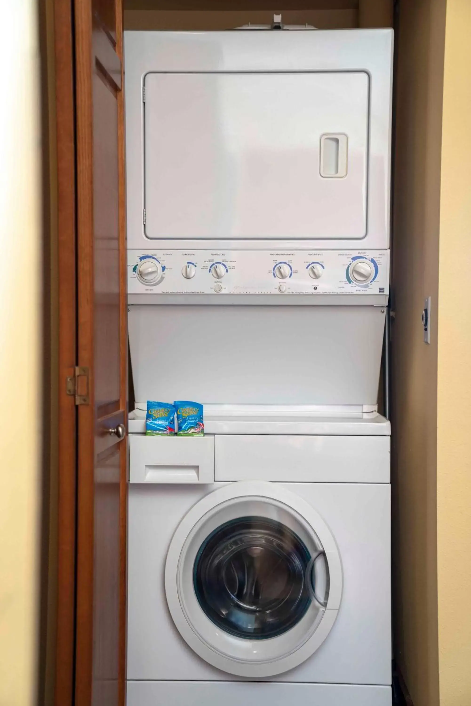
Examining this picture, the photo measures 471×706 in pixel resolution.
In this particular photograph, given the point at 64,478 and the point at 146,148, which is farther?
the point at 146,148

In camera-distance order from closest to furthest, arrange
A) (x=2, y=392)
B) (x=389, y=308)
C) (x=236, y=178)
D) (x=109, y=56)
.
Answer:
(x=2, y=392) < (x=109, y=56) < (x=236, y=178) < (x=389, y=308)

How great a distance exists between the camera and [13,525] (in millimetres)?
1208

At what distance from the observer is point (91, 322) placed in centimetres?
131

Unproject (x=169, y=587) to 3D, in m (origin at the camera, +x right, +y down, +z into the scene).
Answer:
(-0.18, 0.64, 1.70)

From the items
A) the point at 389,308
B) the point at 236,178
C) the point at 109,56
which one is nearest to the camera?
the point at 109,56

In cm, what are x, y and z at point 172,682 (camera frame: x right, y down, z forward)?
(-18, 91, 172)

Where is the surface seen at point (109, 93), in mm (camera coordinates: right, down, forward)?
(-316, -653, 1565)

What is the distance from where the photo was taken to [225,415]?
6.20 feet

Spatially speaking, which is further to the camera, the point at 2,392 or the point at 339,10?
the point at 339,10

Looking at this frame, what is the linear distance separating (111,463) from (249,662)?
67cm

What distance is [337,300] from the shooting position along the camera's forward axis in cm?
182

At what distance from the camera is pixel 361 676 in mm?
1700

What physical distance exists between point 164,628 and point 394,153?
173cm

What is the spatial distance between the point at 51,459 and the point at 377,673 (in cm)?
107

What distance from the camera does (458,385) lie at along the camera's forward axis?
161 cm

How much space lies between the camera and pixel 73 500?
1313mm

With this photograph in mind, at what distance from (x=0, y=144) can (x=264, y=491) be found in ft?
3.52

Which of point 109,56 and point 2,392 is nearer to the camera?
point 2,392

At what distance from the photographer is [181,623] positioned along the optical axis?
5.56ft

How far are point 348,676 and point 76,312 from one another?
1228 millimetres

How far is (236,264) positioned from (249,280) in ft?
0.20

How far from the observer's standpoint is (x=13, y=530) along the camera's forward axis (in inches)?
47.7
